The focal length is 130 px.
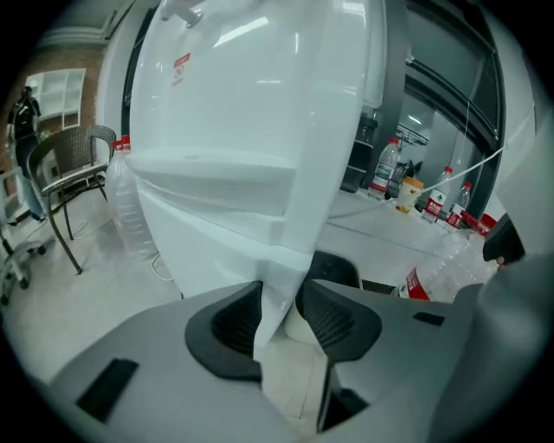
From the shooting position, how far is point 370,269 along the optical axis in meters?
0.434

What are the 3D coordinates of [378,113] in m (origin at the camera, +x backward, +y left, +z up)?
(-0.376, -0.422, 0.447)

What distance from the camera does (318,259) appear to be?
0.414 metres

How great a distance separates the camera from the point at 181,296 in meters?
0.358

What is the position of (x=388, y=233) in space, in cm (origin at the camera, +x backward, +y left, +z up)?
(-44.1, -44.9, -5.7)

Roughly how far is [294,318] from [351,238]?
0.338 m

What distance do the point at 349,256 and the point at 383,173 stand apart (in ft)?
1.064

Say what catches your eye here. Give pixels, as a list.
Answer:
- cabinet door [216, 234]

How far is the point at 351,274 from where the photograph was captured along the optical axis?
38.3 cm

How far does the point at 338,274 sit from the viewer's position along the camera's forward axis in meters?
0.400

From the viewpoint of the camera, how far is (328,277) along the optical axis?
40.2 cm

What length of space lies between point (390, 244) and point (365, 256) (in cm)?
13.8

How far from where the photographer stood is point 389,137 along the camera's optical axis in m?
0.399

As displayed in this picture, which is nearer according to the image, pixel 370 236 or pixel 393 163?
pixel 393 163

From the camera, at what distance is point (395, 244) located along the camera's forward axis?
0.437 metres

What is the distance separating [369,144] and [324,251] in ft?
1.222
